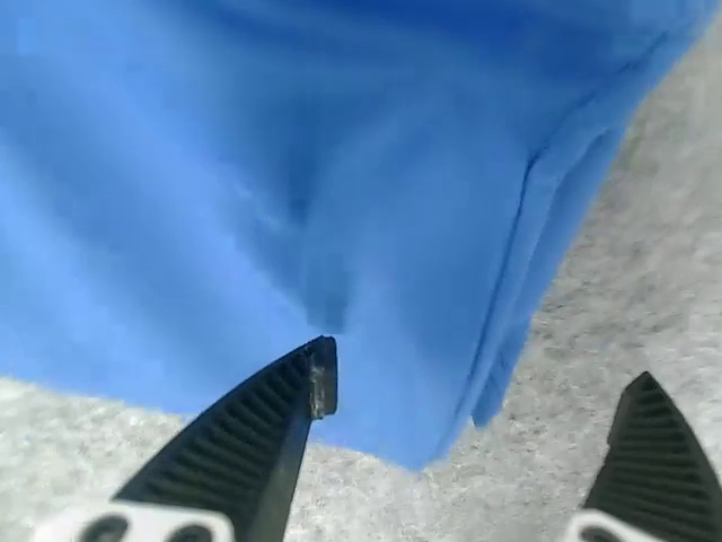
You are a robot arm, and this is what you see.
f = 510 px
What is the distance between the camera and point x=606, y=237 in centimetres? 14.8 cm
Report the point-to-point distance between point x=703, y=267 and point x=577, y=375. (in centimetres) 5.2 cm
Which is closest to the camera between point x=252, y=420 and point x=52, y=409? point x=252, y=420
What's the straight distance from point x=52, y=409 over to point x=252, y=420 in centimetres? 13.0 cm
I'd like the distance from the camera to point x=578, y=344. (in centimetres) 16.8 cm
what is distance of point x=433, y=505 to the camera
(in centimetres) 21.1 cm
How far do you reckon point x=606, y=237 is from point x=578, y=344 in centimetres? 3.9 cm
